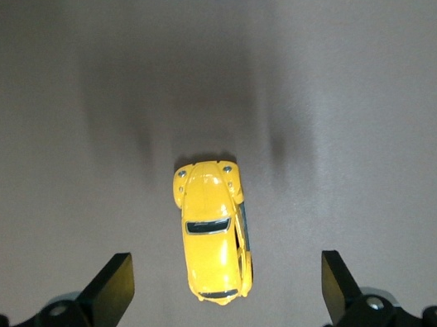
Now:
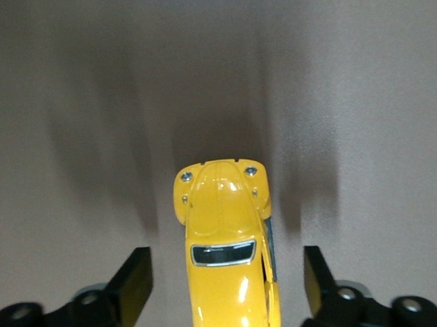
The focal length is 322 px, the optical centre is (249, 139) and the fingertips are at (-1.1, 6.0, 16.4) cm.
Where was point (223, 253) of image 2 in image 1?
[207, 226]
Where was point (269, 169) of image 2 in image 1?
[244, 159]
